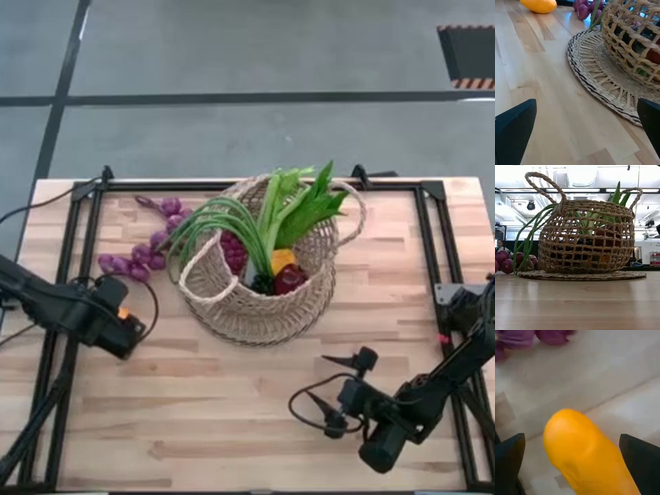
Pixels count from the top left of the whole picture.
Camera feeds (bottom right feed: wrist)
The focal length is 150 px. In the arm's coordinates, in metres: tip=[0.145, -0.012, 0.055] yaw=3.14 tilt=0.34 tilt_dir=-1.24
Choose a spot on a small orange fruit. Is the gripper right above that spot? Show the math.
Small orange fruit: pixel (588, 451)
Spot straight below the gripper: (573, 433)
Offset right in the picture: about 0.013 m
Offset up in the picture: about -0.016 m
Picture right, in the arm's axes = (cos(yaw), sin(yaw)) = (cos(3.14), sin(3.14)) = (-1.000, 0.002)
Picture up, in the arm's axes = (-sin(yaw), cos(yaw)) = (-0.002, -1.000)
Move = offset right * picture right + offset up * picture up = 0.013 * (-1.000, 0.002) + (-0.016) * (-0.002, -1.000) = (-0.013, 0.016) m
New position = tip + move = (0.145, -0.012) + (-0.013, 0.016) = (0.132, 0.004) m
Length of the move = sqrt((-0.013)^2 + 0.016^2) = 0.021 m
Lined up (within 0.02 m)? 0.021 >= 0.02, so no
